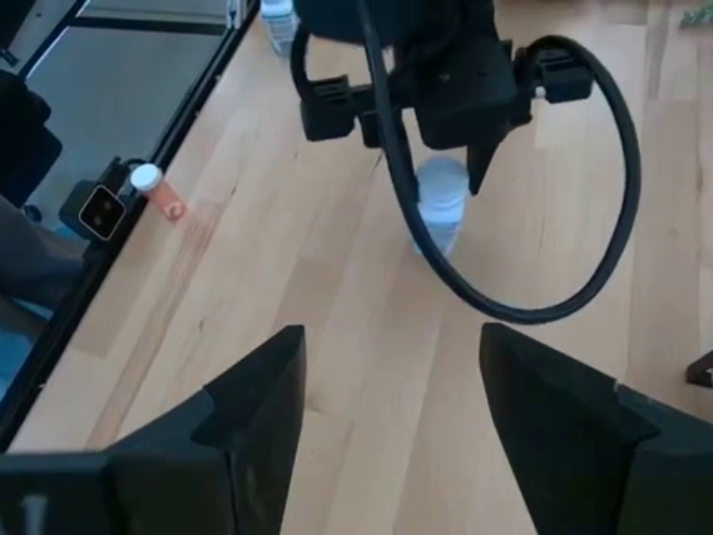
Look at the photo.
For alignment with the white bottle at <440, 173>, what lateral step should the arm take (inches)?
right 2.1 inches
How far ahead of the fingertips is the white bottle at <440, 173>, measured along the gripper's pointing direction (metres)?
approximately 0.267 metres
